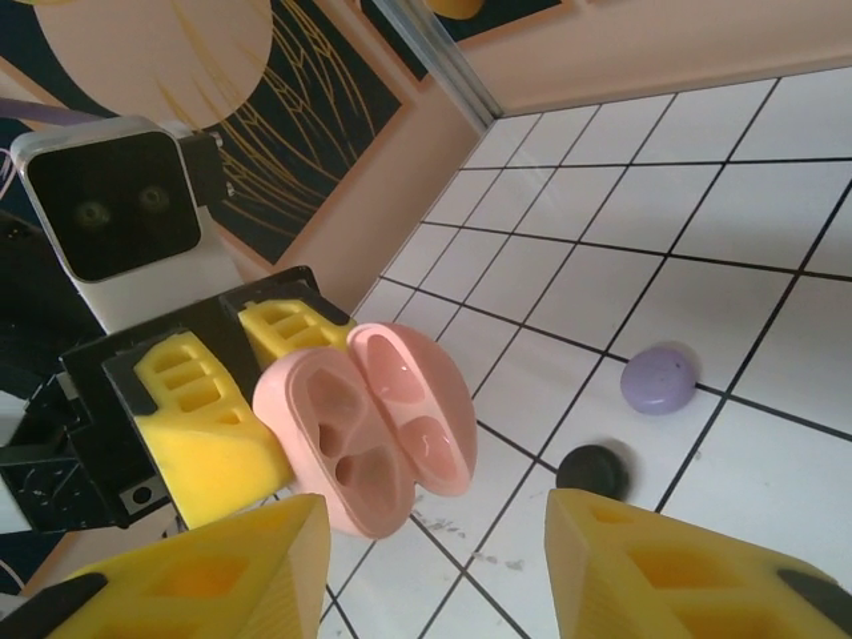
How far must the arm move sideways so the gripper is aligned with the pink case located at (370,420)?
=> left: 1.5 centimetres
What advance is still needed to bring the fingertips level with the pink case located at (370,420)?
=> about 3.2 centimetres
